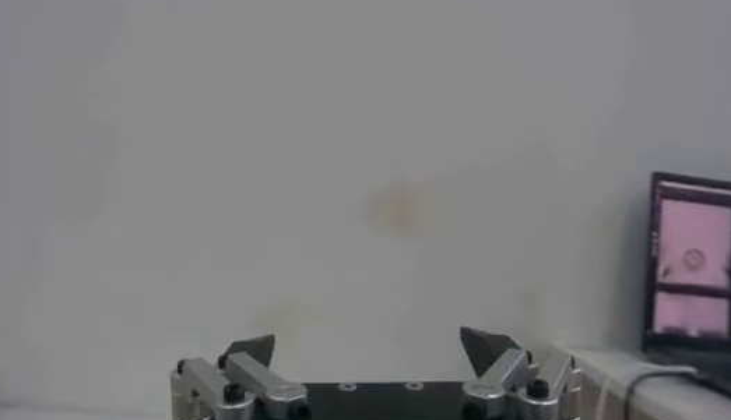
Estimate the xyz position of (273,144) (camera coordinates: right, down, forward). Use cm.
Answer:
(-12.4, -8.8, 62.0)

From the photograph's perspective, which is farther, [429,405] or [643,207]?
[643,207]

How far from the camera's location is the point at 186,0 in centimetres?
61.4

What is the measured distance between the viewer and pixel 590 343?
0.669 meters

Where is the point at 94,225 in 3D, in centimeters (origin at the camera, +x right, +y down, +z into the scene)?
(-36.0, 2.0, 59.4)

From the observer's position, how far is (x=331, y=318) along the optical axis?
62.4 centimetres

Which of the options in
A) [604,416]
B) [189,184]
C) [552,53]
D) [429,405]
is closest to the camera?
[429,405]

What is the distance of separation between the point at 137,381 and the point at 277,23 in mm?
516

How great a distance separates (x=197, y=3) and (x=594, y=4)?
554 millimetres

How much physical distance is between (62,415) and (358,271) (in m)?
0.426

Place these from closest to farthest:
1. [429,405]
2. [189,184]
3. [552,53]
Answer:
[429,405] < [189,184] < [552,53]

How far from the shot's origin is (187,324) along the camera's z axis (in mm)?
600

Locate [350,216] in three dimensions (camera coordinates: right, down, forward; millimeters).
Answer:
(-22, 10, 631)

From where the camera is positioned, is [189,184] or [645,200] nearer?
[189,184]

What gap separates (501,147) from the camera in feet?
2.164

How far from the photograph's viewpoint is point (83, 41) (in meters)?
0.599

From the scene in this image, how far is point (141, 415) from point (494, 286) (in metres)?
0.511

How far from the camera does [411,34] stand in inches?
25.50

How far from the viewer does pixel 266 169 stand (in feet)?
2.029

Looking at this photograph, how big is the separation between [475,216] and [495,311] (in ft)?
0.452

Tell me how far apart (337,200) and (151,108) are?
27.4cm

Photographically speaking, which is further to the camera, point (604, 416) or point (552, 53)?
point (552, 53)

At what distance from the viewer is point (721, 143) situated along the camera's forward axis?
27.63 inches
